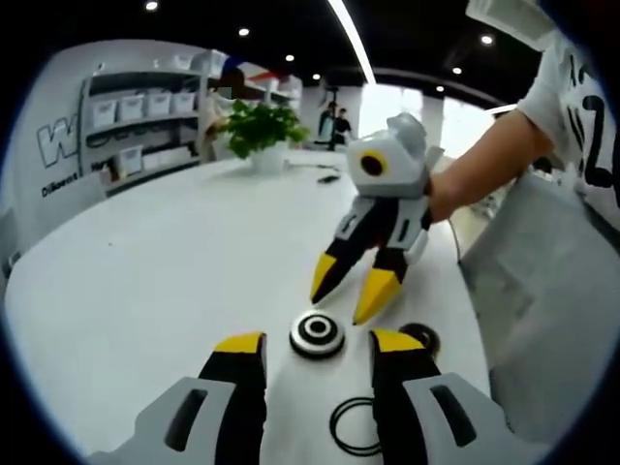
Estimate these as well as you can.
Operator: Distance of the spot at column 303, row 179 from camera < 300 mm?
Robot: no
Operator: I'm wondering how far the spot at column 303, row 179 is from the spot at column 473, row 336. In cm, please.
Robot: approximately 63.6 cm
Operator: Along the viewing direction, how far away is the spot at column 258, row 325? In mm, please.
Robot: approximately 167 mm
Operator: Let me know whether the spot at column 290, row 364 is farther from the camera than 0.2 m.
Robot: no
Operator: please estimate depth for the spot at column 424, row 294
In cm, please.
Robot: approximately 21.1 cm
